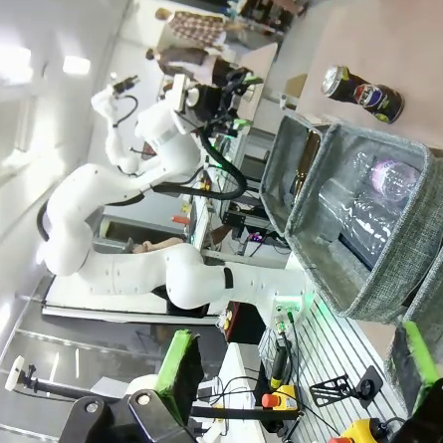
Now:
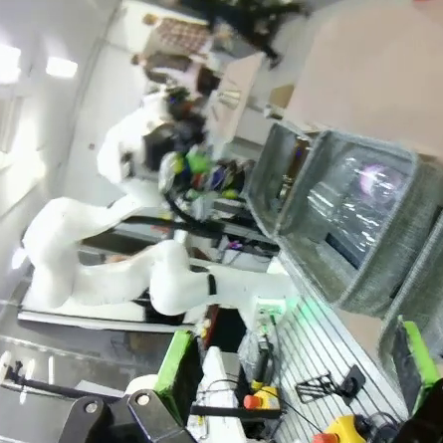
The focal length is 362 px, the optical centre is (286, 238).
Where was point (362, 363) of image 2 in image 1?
[379, 366]
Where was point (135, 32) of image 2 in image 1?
[149, 27]
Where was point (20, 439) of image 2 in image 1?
[44, 433]
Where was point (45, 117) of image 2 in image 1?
[62, 115]
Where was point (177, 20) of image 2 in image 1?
[190, 13]
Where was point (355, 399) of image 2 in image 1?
[373, 403]
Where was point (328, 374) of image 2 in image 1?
[344, 376]
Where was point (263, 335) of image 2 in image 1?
[280, 333]
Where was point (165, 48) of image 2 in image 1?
[179, 41]
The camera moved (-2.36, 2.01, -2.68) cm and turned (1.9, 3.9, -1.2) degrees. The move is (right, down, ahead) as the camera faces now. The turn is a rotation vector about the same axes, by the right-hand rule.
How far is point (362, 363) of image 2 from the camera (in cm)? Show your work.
Same point in image 1: (379, 366)
Lens distortion: too large to triangulate
Depth by eye ≈ 71.6 cm
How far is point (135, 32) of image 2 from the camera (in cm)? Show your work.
Same point in image 1: (149, 27)
Lens distortion: too large to triangulate
Depth by eye ≈ 416.3 cm
